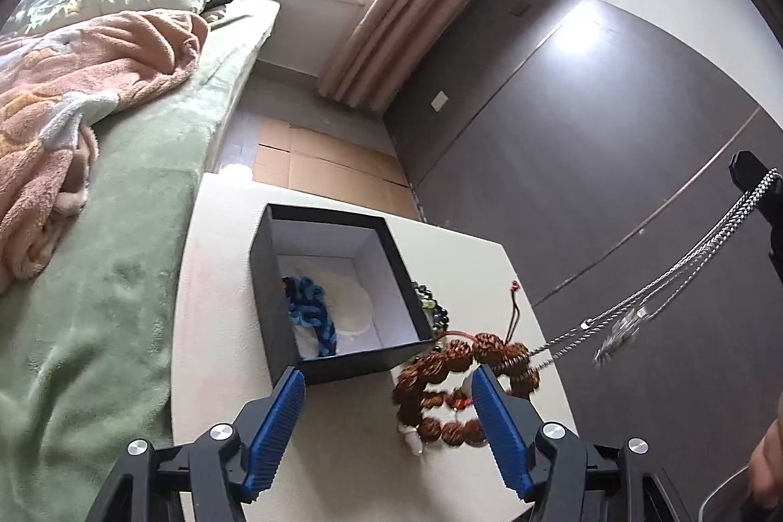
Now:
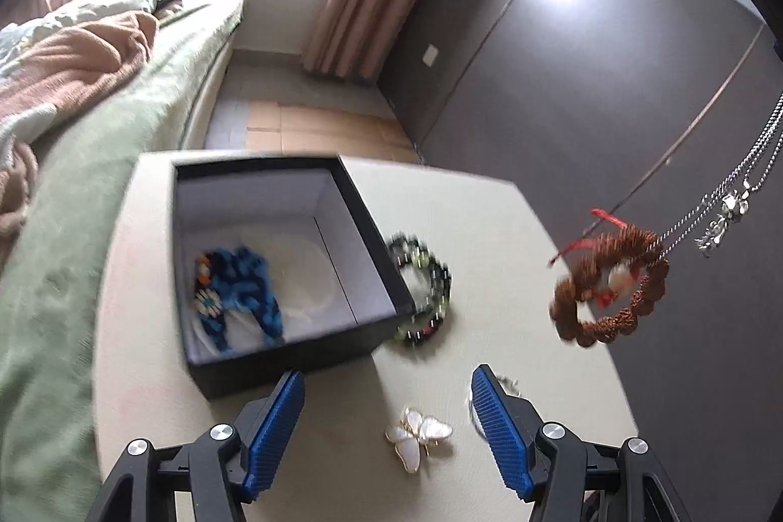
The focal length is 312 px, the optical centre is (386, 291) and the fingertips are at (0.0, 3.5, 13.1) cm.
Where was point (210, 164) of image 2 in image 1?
[292, 207]
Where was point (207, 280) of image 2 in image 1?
[283, 300]
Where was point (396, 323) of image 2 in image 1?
[417, 349]
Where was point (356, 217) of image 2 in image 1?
[394, 267]
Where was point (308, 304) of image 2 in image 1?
[352, 328]
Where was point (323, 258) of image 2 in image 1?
[364, 295]
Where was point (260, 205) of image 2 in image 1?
[318, 244]
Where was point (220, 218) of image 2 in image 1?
[288, 250]
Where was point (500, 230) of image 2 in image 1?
[486, 285]
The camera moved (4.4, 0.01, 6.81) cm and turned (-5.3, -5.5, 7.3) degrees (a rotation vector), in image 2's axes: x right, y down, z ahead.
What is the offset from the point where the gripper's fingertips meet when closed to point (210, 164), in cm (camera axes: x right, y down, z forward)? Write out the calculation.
In image 1: (292, 207)
Lens distortion: too large to triangulate
Estimated depth ≈ 14.6 cm
Right of the camera ≈ -10.0 cm
Down from the camera ≈ -7.2 cm
Offset = (right, down, depth) - fingertips = (-10.0, -7.2, 14.6) - (0.0, 3.5, 13.1) = (-10.0, -10.7, 1.5) cm
Between the fingers? no
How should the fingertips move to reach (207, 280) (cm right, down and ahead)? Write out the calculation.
In image 1: (283, 300)
Lens distortion: too large to triangulate
Estimated depth ≈ 14.9 cm
Right of the camera ≈ -9.7 cm
Down from the camera ≈ -0.6 cm
Offset = (right, down, depth) - fingertips = (-9.7, -0.6, 14.9) - (0.0, 3.5, 13.1) = (-9.7, -4.1, 1.8) cm
Between the fingers? no
